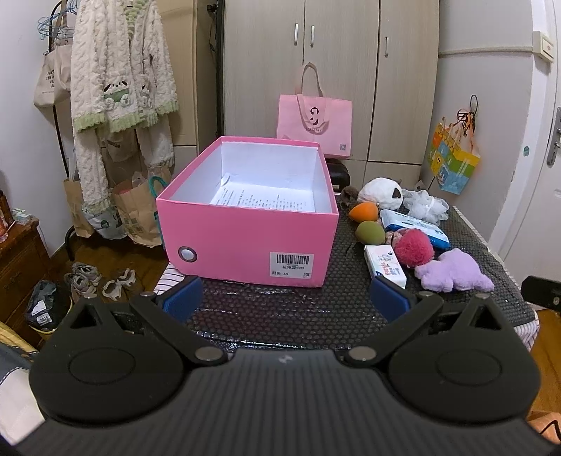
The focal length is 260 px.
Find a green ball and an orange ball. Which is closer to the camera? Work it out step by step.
Green ball: pixel (371, 233), depth ≈ 37.9 cm
Orange ball: pixel (365, 211), depth ≈ 44.2 cm
Comparison: 37.9 < 44.2
Closer: green ball
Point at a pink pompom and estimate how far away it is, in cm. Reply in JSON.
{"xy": [413, 249], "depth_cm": 33.5}
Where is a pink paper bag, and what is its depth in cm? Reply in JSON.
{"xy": [320, 119], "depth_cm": 103.4}
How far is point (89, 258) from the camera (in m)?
1.19
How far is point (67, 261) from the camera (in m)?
1.13
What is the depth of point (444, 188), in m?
0.92
